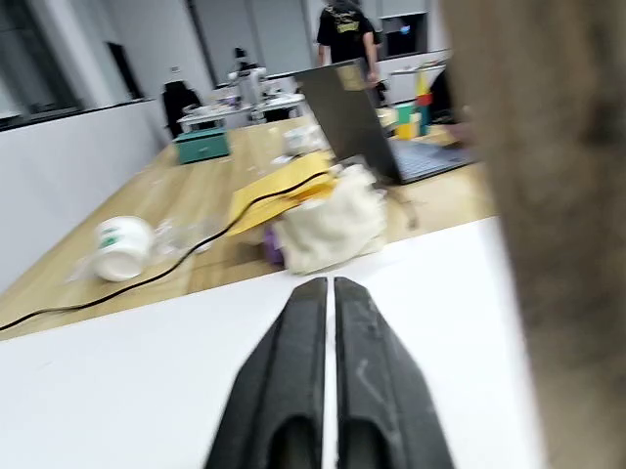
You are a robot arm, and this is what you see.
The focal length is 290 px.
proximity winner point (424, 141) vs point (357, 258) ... Point (357, 258)
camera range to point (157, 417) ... 9 inches
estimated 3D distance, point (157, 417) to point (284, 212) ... 9 inches
